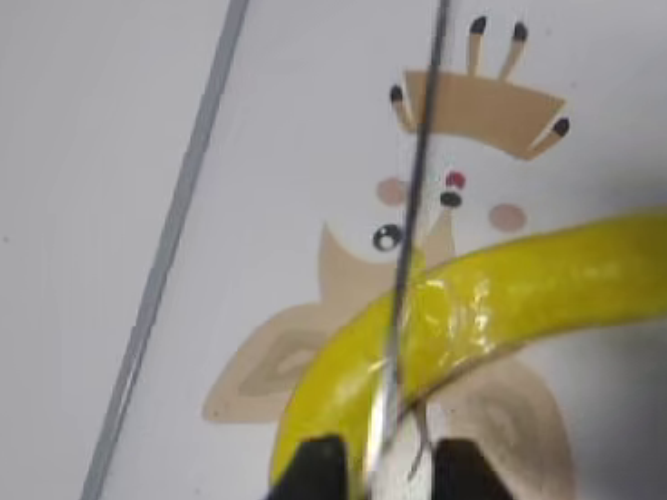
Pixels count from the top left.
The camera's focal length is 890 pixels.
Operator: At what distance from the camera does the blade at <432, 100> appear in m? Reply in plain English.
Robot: Roughly 0.325 m from the viewpoint.
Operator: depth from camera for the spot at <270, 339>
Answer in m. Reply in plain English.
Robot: The spot at <270, 339> sits about 0.338 m away.
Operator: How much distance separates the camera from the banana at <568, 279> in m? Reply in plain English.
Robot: Around 0.270 m.
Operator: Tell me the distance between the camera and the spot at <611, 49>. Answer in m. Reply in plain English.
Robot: Estimated at 0.306 m.
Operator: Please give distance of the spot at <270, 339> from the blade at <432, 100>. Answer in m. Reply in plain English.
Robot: The distance is about 0.108 m.
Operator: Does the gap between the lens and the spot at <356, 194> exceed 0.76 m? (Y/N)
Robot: N
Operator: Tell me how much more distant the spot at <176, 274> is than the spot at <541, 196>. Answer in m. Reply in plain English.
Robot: My estimate is 0.046 m.
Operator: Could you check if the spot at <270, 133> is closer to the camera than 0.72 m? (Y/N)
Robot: Y
